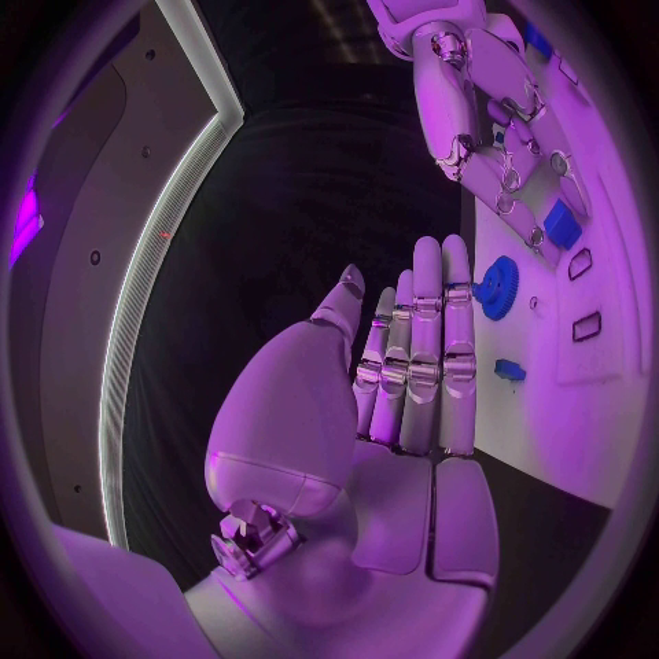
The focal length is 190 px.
> How far does the camera sit from the gear at column 497, row 287? (in inches)
Depth: 6.1 inches.
> How far does the camera sit from the point at column 218, row 184? (in inches)
Depth: 36.1 inches.
> How far does the camera sit from the point at column 209, row 273? (in inches)
Depth: 30.9 inches.
> How far does the camera sit from the point at column 198, row 422? (in inches)
Depth: 26.2 inches.
> How far does the camera sit from the point at column 246, row 210? (in inches)
Depth: 31.7 inches.
> How far does the camera sit from the point at column 348, row 148? (in inches)
Depth: 29.6 inches.
> Estimate depth: the point at column 305, row 278. (in inches)
The depth is 26.6 inches.
> How far is the gear at column 497, row 287 from the point at column 209, row 273? (in inches)
It comes to 40.6 inches.
